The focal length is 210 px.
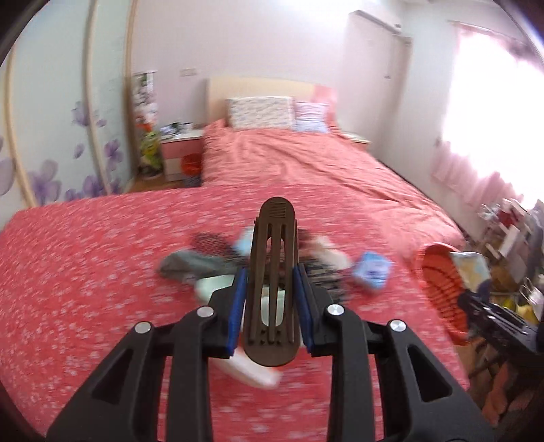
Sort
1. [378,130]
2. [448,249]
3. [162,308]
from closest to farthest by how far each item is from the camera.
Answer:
[162,308] < [448,249] < [378,130]

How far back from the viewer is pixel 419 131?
2.006 meters

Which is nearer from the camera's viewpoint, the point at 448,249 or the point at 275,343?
the point at 275,343

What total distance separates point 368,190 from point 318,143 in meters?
0.792

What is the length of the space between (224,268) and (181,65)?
2.136 metres

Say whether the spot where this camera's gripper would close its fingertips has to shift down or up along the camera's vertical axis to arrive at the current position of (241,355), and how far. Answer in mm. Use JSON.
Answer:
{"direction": "down", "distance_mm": 91}

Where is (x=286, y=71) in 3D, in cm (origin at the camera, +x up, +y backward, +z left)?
(158.9, -178.1, -16.2)

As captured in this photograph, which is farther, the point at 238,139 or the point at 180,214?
the point at 238,139

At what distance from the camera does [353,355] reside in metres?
0.052

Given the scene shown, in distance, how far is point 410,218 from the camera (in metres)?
0.906

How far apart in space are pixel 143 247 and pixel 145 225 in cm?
5.9

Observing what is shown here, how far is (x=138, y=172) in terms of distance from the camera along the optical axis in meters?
1.913

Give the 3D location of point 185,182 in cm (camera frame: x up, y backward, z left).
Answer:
(36.8, -179.4, 78.8)

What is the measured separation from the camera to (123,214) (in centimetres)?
36.9

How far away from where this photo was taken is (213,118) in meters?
1.813

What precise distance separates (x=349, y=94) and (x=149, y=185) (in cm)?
249.4

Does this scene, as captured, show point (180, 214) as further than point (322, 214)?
No

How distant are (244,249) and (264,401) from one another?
215 mm

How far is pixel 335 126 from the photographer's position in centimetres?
212.0

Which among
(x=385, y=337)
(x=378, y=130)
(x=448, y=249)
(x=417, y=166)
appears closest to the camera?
(x=385, y=337)

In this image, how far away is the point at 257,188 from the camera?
0.495 metres

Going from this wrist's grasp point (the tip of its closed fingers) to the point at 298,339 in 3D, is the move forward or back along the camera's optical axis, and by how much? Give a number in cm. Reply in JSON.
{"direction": "back", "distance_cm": 3.7}

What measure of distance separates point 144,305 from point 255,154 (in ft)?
4.114

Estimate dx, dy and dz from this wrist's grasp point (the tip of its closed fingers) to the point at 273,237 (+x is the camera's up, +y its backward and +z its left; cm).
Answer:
(2.5, -0.2, -0.2)

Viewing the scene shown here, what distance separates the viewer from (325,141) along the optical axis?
1773mm

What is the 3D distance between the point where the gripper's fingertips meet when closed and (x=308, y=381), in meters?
0.158

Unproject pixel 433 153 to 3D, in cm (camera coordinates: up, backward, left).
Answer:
(85.2, -188.1, -199.6)
